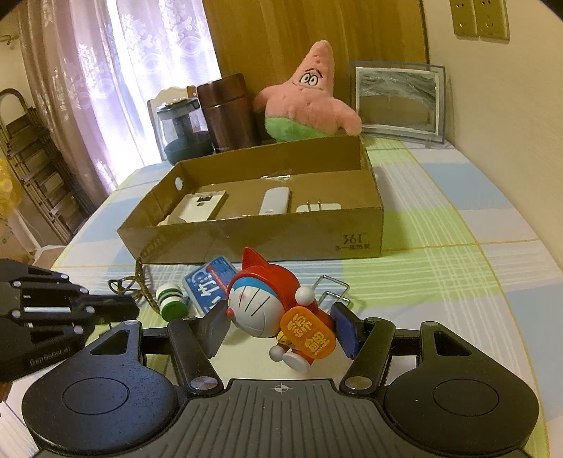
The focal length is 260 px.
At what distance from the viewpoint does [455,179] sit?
36.3 cm

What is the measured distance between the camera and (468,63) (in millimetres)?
303

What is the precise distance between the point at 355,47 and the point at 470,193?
412mm

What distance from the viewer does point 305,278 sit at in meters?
0.276

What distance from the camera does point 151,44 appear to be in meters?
1.062

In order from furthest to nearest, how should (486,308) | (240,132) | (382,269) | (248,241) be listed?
(240,132) > (248,241) > (382,269) > (486,308)

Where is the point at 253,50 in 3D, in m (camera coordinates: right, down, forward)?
(-0.063, -0.442, 0.486)

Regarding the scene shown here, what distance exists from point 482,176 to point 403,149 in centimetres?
17.5

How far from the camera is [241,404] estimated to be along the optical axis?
49mm

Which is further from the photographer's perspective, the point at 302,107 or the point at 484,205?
the point at 302,107

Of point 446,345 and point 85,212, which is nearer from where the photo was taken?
point 446,345

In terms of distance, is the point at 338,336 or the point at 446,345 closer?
the point at 446,345

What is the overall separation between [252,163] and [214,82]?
0.695ft

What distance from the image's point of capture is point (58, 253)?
1.006m

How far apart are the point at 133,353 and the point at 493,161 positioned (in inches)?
20.25

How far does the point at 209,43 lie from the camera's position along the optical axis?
1.130 m

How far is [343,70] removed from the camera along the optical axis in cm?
50.2

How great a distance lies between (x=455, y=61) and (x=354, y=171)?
339mm

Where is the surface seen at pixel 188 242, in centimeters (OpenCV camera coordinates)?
(-11.1, -0.1, 30.3)

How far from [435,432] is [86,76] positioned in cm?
205.4

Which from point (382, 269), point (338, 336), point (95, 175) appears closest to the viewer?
point (338, 336)

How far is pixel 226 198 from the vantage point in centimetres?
43.8

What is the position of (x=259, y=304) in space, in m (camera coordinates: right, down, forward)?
(-0.010, 0.029, 0.121)
